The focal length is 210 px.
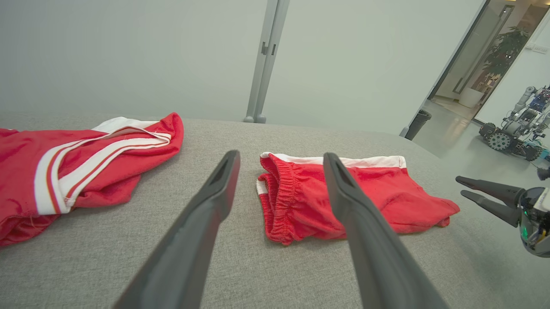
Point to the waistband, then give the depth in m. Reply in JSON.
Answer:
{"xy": [283, 198], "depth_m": 0.207}

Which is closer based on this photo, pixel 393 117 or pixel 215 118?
pixel 215 118

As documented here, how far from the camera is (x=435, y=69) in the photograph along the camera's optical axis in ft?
3.280

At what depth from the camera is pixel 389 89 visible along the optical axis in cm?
96.4

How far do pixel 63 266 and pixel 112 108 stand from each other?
1.795 ft

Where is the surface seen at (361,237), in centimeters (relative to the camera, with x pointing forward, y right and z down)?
(6.5, 2.7, 2.8)

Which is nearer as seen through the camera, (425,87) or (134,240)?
(134,240)

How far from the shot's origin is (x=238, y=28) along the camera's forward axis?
58.6 cm

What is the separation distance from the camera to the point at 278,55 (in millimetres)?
686

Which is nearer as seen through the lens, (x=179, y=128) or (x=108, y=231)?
(x=108, y=231)

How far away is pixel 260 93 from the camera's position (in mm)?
732

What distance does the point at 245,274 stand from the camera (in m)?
0.188

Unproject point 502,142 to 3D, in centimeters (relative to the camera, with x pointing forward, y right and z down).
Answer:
(220.3, 254.1, -6.5)

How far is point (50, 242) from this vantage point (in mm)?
162

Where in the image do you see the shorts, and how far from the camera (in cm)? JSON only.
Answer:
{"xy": [309, 197], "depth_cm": 20.5}

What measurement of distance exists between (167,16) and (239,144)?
41.2cm

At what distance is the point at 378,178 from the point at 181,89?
56.9 cm

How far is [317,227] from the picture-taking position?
209 mm

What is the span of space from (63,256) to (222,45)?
22.88 inches
